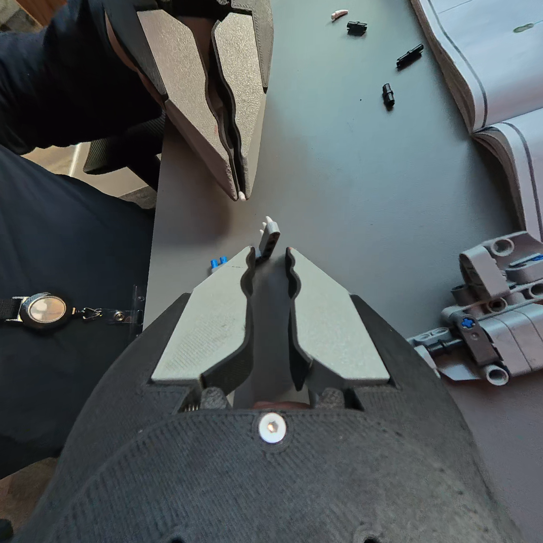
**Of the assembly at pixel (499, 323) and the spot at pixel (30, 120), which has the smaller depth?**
the assembly at pixel (499, 323)

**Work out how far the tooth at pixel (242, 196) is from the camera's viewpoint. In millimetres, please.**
The depth is 149 millimetres.

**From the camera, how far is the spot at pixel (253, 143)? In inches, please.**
About 5.7 inches from the camera.

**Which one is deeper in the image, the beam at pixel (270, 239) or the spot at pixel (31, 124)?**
The spot at pixel (31, 124) is the more distant one.

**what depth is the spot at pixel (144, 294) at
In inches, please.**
Roughly 9.7 inches.

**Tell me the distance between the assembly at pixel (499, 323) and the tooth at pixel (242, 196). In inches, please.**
The distance is about 5.7 inches.

